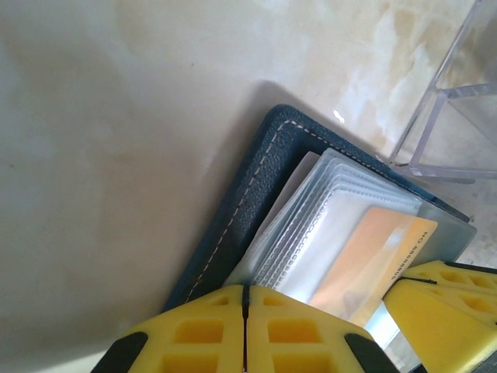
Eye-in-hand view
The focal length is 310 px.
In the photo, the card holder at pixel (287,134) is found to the right of the gripper.
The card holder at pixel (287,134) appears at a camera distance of 76 millimetres.
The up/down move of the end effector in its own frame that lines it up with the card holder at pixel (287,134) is 51 millimetres up.
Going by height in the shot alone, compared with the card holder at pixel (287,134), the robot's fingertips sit lower.
